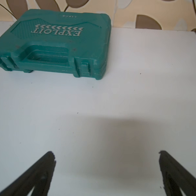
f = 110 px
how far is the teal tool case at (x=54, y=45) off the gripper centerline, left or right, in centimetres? I'd say 10.8 cm left.
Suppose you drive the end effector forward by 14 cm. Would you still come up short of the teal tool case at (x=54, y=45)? Yes
